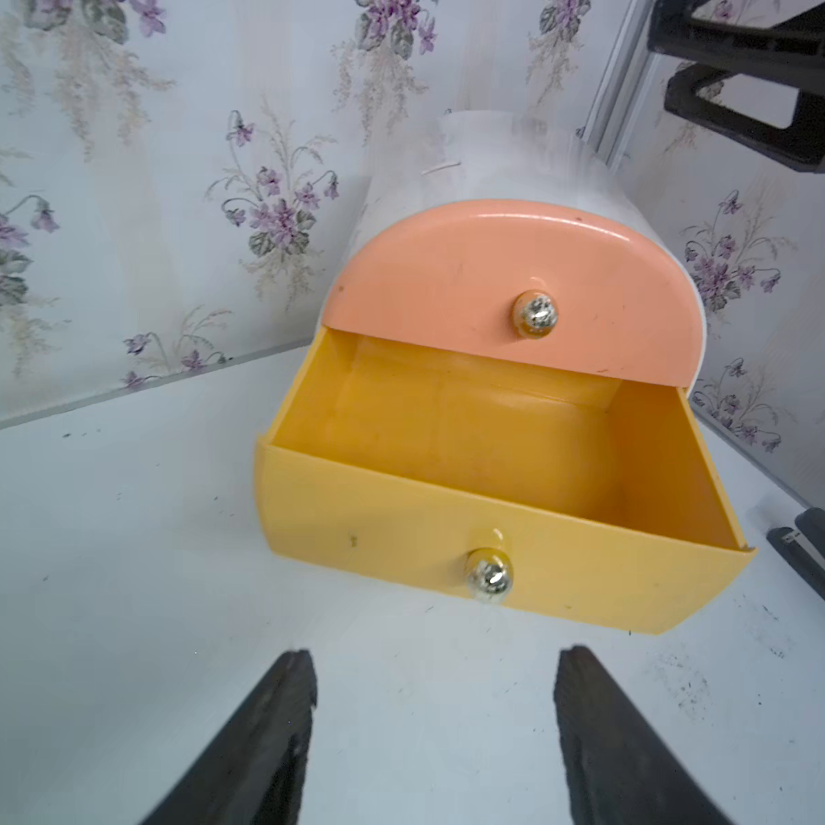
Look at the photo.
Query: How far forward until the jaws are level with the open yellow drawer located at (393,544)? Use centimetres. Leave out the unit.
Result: 10.6
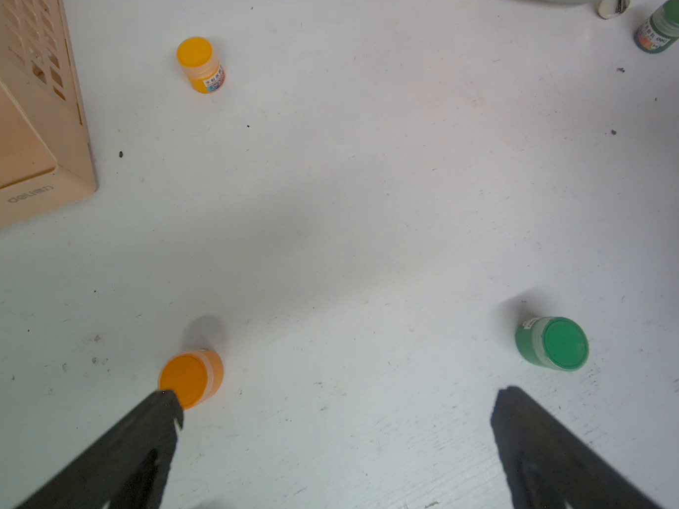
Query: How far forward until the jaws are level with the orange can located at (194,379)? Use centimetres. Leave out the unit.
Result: 8.7
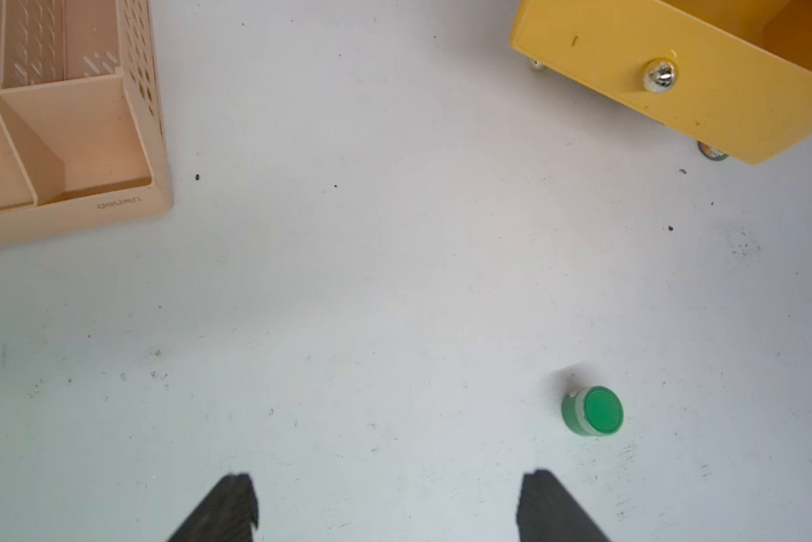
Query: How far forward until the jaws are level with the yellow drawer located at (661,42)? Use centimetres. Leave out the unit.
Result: 27.8
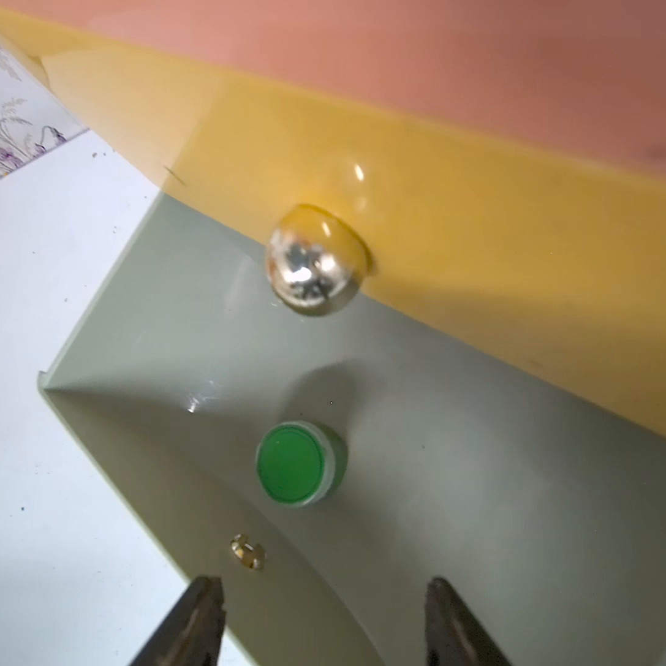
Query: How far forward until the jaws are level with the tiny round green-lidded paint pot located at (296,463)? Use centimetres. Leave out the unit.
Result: 7.7
